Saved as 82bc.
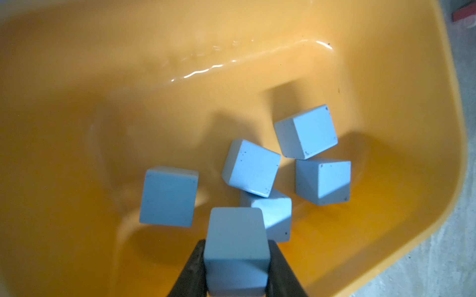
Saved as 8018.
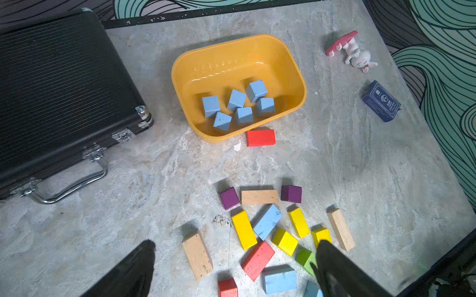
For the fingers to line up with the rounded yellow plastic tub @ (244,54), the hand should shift 22 millimeters to the right.
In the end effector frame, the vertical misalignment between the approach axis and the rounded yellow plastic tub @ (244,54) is 100 millimeters up.
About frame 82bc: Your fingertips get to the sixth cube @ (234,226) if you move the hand 0 millimeters to the left, 23 millimeters up and 7 millimeters back.
